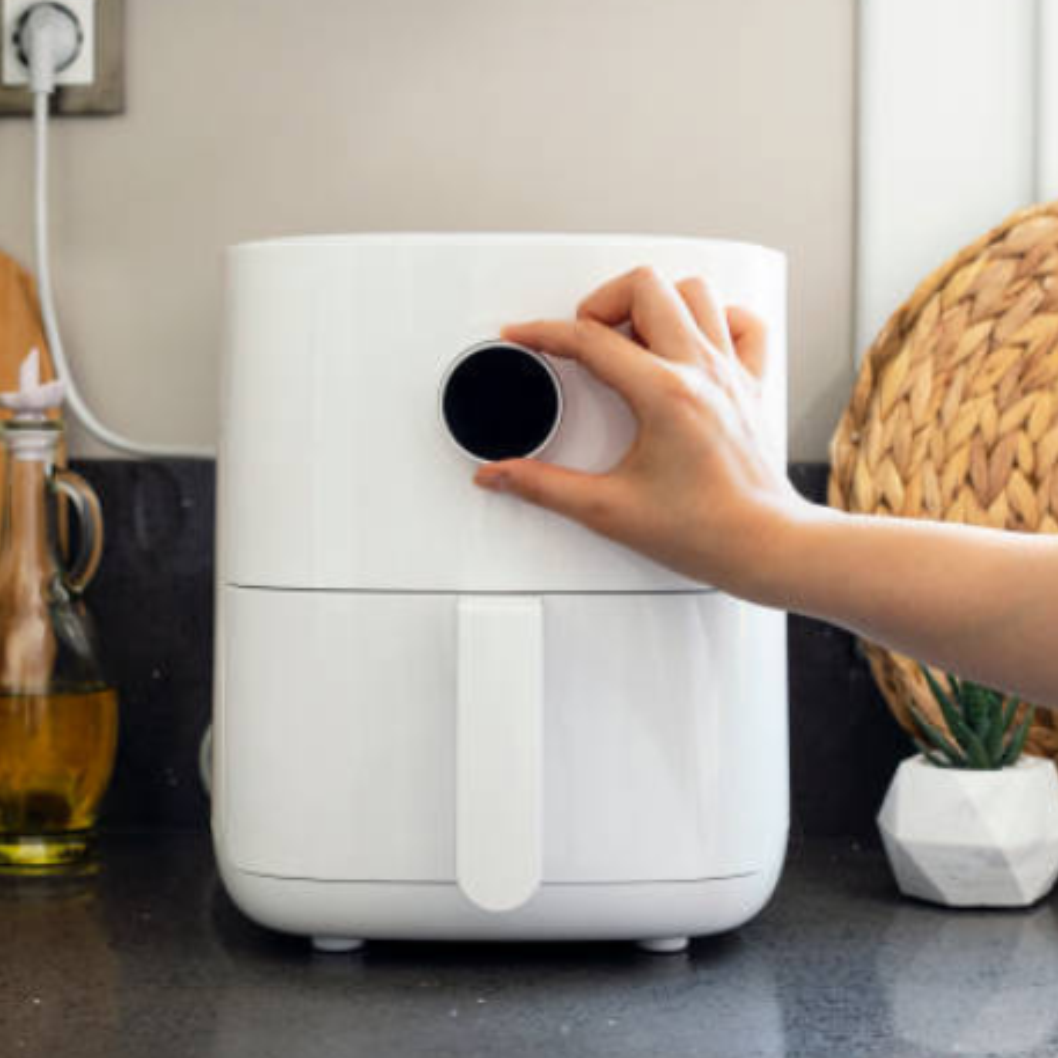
<question>Does the white air fryer at (471, 616) fit in 0.5 feet of space side to side?
A: Yes
B: No</question>
<answer>B: No</answer>
<question>which one is more distant the white air fryer at (471, 616) or the glass oil bottle at (35, 663)
A: the white air fryer
B: the glass oil bottle</question>
<answer>B: the glass oil bottle</answer>
<question>How far does the camera sit from the white geometric planter at (978, 832)?
A: 8.7 feet
B: 4.1 feet</question>
<answer>B: 4.1 feet</answer>
